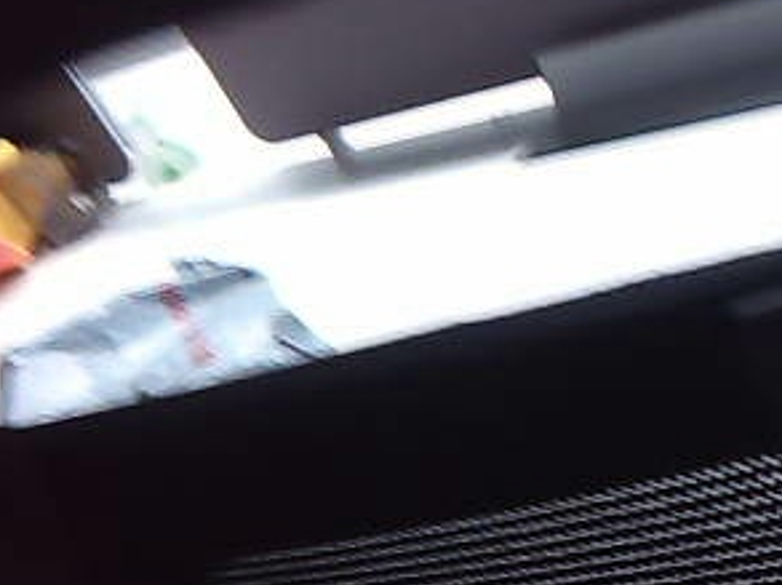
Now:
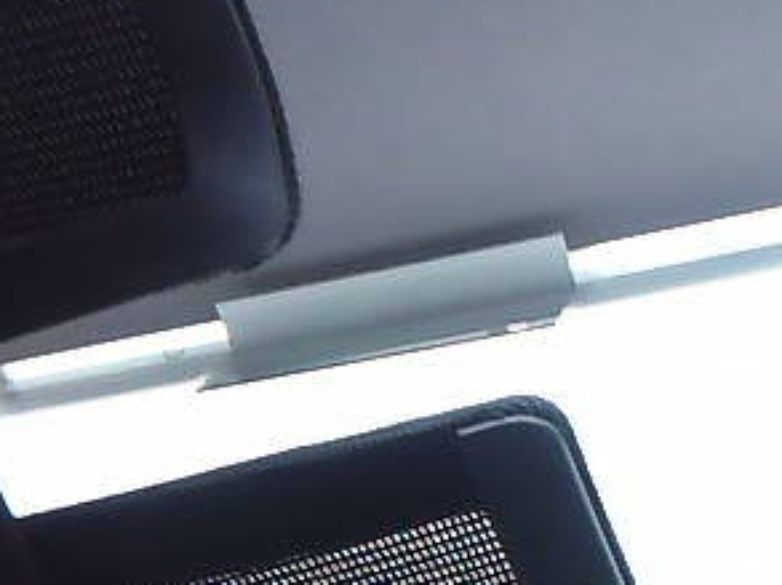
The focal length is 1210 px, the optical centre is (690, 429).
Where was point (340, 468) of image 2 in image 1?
[532, 366]
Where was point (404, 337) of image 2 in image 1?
[745, 91]
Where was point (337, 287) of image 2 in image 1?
[669, 31]
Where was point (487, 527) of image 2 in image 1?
out of view
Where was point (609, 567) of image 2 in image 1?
out of view
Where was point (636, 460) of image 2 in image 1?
out of view
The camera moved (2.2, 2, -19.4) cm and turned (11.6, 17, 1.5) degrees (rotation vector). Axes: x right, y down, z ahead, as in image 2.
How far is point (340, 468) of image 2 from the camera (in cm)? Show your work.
In image 1: (532, 366)
Lens distortion: small
Corrected for the turn = (532, 366) rotated by (-11.6, -17, -1.5) degrees = (136, 629)
Shift in x = 136 - 340 = -204 px
Pixels from centre = 136 - 690 = -554 px
Depth = (focal length * move right - pixels from centre * move ahead) / shift = (1210 * 2.2 - (-554) * (-19.4)) / (-204) = (2662 - 10747.6) / (-204) = -8085.6 / (-204) = 39.6 cm
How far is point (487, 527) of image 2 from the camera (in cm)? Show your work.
In image 1: out of view, so can't triangulate
Estimated depth: about 41.3 cm
